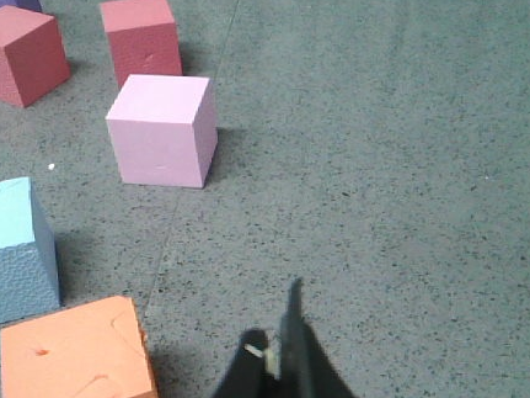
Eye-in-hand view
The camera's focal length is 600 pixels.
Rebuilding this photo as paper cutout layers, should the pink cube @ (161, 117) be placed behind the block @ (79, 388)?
Yes
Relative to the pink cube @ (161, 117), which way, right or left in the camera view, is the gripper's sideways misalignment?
Right
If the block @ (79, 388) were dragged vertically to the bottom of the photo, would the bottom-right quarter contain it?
No
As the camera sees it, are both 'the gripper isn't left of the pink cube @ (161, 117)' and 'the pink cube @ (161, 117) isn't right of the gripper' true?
Yes
